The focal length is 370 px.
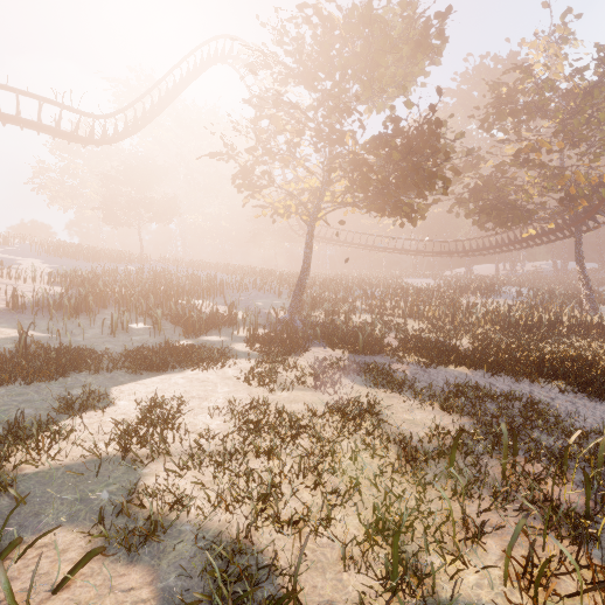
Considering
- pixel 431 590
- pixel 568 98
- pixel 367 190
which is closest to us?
pixel 431 590

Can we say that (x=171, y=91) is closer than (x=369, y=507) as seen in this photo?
No

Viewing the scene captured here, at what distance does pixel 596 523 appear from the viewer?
4988mm

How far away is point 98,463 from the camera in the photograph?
6234 millimetres

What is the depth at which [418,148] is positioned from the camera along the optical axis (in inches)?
621

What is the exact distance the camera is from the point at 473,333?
19.3 m

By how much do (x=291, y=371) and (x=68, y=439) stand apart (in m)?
6.34

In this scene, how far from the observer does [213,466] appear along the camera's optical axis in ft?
20.7

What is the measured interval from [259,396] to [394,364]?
5.52 meters

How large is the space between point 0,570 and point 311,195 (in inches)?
835

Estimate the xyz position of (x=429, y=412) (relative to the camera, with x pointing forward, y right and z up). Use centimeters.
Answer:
(899, 303, -265)

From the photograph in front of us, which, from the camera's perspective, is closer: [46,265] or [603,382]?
[603,382]

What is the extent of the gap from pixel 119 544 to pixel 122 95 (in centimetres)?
5976

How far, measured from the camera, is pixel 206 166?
52516 mm

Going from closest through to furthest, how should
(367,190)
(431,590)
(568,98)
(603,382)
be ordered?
(431,590), (603,382), (367,190), (568,98)

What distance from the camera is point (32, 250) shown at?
3602 centimetres

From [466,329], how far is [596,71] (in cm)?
2491

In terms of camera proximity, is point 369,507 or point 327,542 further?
point 369,507

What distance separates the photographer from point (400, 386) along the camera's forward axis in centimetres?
1073

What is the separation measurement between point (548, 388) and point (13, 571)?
41.4 ft

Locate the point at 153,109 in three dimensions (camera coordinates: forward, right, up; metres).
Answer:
(24.87, -9.95, 12.88)

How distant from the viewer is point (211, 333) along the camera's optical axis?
15658 mm

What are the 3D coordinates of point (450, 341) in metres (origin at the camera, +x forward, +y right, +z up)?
(16.08, 6.31, -1.69)
